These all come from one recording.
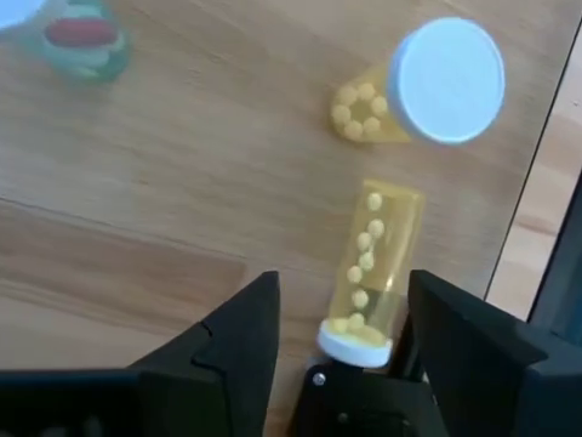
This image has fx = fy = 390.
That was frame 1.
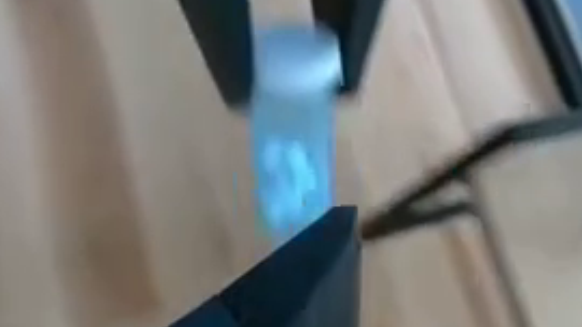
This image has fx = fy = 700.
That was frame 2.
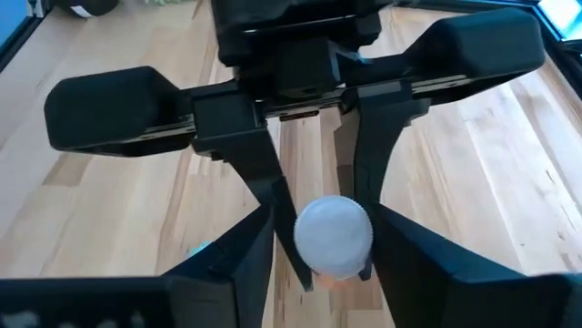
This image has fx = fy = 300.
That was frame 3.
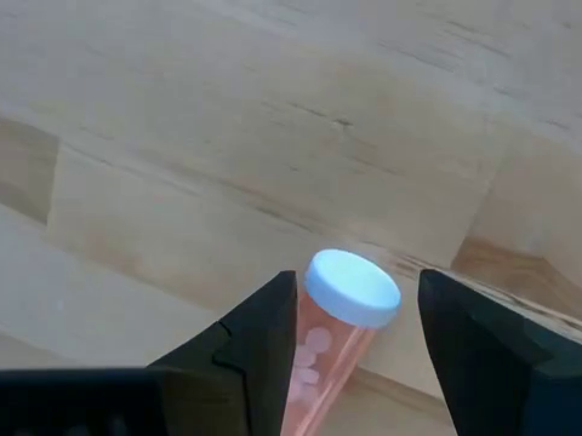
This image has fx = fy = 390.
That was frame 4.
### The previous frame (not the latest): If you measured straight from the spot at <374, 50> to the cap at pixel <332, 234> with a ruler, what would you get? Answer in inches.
14.9 in

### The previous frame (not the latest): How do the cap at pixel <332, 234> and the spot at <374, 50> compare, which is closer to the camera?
the cap at pixel <332, 234>

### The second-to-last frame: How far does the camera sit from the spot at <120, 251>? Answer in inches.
9.4 in

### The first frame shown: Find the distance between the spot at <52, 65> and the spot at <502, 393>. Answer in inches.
5.7 in

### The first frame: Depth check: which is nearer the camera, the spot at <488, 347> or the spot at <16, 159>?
the spot at <488, 347>

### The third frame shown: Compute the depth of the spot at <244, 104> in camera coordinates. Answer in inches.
4.4 in

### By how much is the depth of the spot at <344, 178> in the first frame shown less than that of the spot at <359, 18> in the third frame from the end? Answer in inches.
1.7 in

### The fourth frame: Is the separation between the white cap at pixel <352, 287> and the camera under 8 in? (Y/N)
Y

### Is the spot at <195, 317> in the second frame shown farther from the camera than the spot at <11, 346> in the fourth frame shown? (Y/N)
N

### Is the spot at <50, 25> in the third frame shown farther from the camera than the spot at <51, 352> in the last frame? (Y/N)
Y

